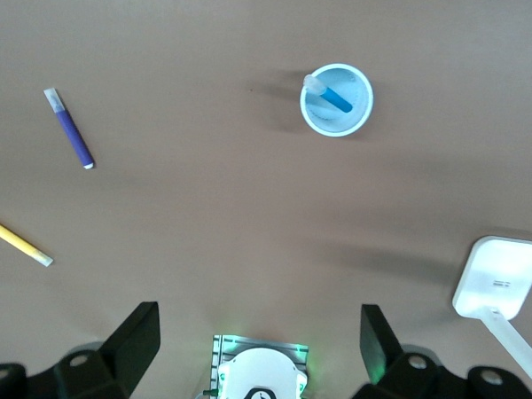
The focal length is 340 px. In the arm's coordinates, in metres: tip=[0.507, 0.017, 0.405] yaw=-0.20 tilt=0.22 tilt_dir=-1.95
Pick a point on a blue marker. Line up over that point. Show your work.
Blue marker: pixel (314, 84)
Spot straight below the gripper: (286, 141)
Gap right in the image ≈ 0.038 m
Gap up in the image ≈ 0.091 m
Image right, in the arm's axes = (cos(yaw), sin(yaw)) = (cos(-0.20), sin(-0.20)) = (0.980, -0.199)
Image up, in the arm's axes = (-sin(yaw), cos(yaw)) = (0.199, 0.980)
Move = gap right · image right + gap up · image up = 0.038 · (0.980, -0.199) + 0.091 · (0.199, 0.980) = (0.055, 0.082) m
New position = tip + move = (0.507, 0.017) + (0.055, 0.082) = (0.562, 0.099) m
Length of the move = √(0.055² + 0.082²) = 0.099 m
Already lined up (within 0.02 m)? 0.099 ≥ 0.02, so no
